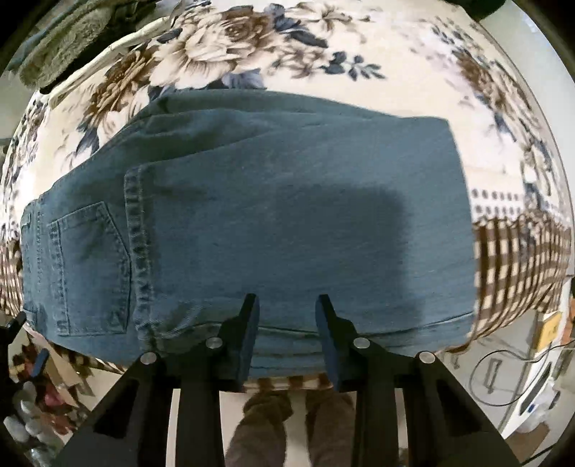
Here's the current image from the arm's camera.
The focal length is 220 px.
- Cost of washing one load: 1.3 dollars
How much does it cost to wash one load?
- 1.3 dollars
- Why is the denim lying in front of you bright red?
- The denim isn't red; it's dark blue.
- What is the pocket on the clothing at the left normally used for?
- Holding small personal items
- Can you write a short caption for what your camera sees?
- A folded piece of dark denim clothing lies on a flower-patterned cloth beneath black gripper fingers.
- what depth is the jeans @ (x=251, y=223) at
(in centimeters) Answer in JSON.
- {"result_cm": 18.8}
